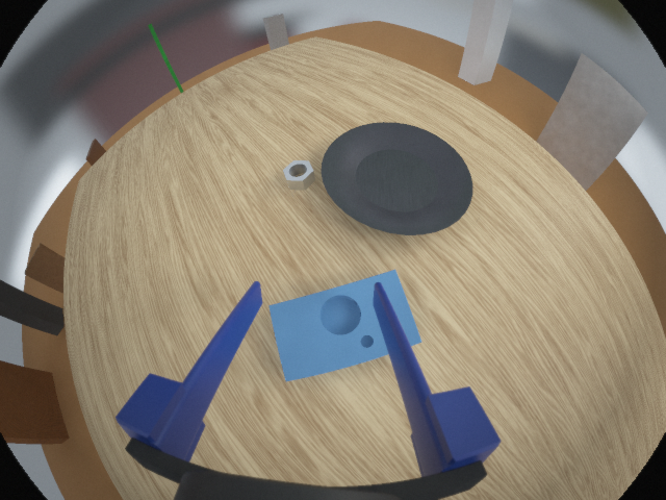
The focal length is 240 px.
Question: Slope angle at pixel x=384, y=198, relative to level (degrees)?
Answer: 0°

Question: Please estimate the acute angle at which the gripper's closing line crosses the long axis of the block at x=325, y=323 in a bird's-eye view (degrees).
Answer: 15°

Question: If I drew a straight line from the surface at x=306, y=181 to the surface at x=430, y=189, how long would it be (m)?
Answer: 0.14m

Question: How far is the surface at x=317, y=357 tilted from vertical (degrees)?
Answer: 90°

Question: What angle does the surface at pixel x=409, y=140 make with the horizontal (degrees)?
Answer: 28°

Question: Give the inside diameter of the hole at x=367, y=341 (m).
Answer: 0.01m

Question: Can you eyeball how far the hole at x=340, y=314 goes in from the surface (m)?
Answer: 0.01m

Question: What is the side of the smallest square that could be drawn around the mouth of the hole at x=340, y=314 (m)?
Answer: 0.03m

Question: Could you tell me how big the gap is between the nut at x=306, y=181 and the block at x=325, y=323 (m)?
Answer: 0.13m

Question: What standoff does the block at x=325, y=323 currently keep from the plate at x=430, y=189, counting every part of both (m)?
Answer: 0.03m

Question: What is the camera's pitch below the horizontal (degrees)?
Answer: 65°

